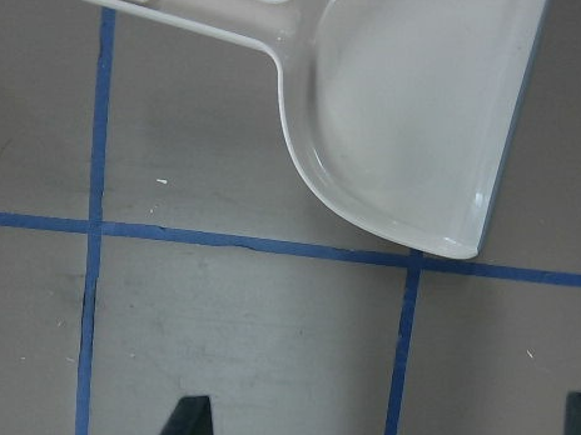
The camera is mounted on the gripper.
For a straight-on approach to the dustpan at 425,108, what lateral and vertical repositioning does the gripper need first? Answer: right: 3.9 cm, up: 8.8 cm
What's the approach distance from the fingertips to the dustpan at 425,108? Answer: 28.2 cm
